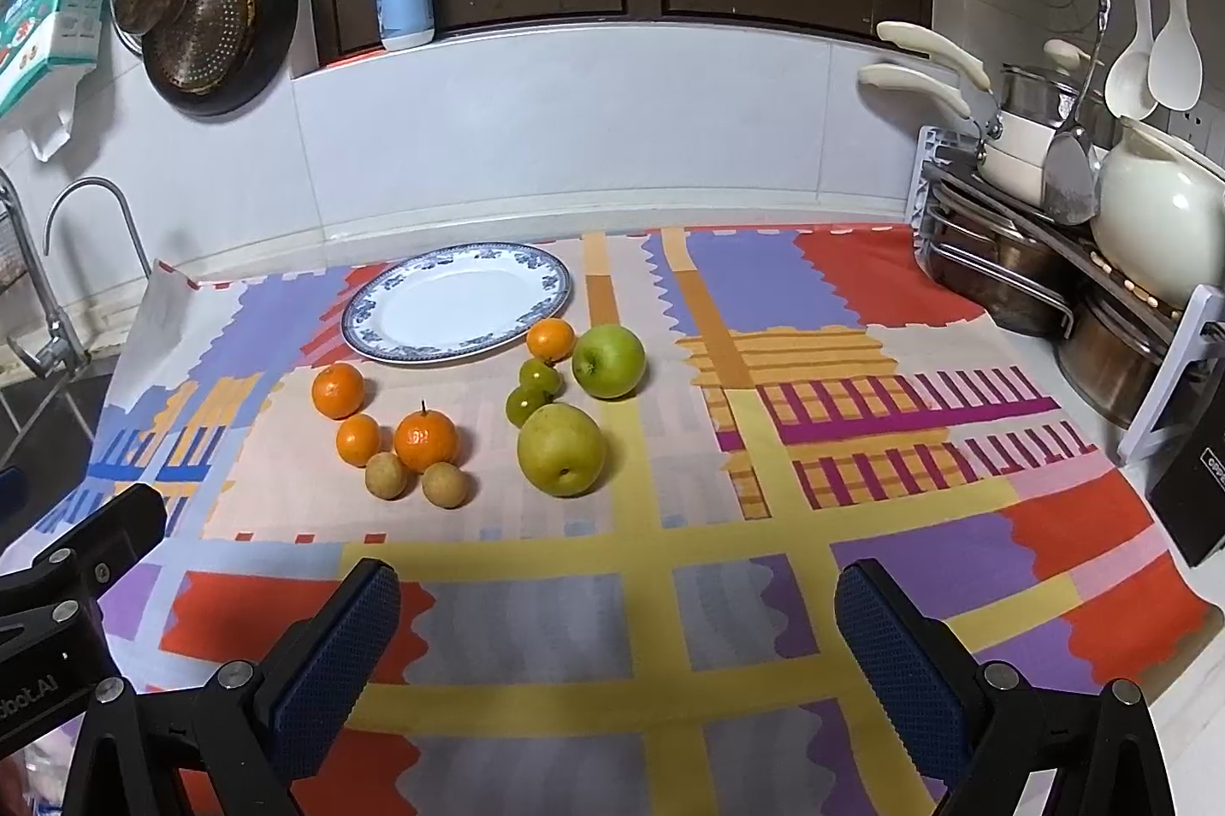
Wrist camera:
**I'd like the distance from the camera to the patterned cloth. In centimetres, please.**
20.0cm

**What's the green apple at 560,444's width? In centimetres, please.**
4.9cm

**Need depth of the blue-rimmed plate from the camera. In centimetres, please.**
48.0cm

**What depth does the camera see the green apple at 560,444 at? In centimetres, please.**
27.7cm

